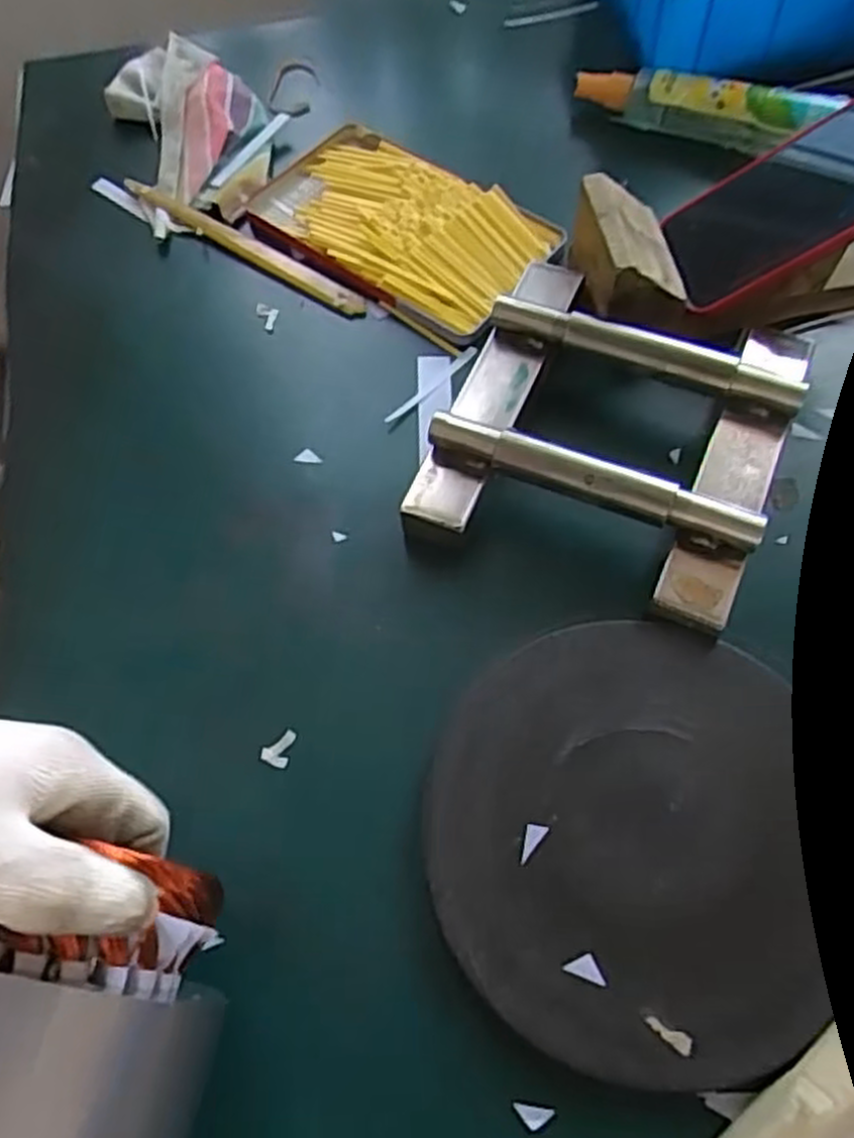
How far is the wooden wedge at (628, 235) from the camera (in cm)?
48.5
